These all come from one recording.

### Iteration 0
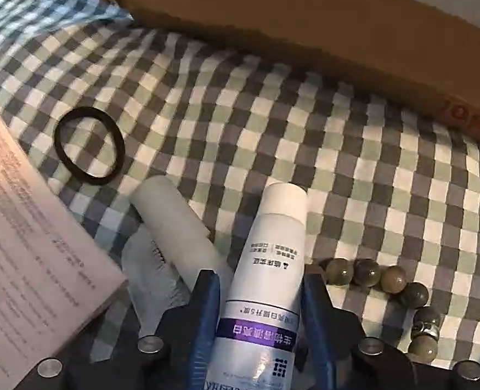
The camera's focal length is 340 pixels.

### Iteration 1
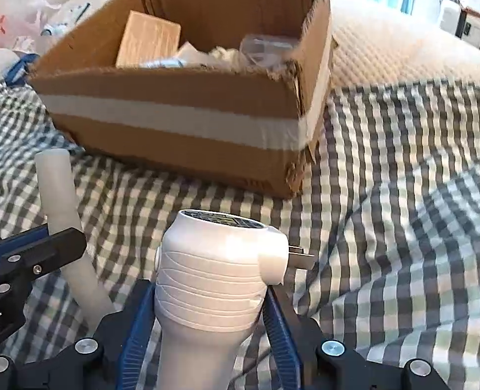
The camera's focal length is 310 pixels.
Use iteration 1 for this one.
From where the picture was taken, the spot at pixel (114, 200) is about 28.8 cm away.
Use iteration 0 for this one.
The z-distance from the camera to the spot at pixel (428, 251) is 14.1 cm.
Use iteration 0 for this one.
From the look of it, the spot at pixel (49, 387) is 6.5 cm from the camera.
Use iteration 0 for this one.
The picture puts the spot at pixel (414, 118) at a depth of 16.3 cm.
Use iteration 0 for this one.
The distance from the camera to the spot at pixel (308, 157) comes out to 16.4 cm.
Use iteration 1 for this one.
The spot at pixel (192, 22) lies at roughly 36.7 cm from the camera.
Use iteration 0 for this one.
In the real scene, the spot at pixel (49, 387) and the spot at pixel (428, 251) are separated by 16.0 cm, point to point.
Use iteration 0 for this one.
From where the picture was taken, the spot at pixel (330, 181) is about 15.9 cm away.
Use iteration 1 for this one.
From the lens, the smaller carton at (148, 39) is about 33.5 cm away.
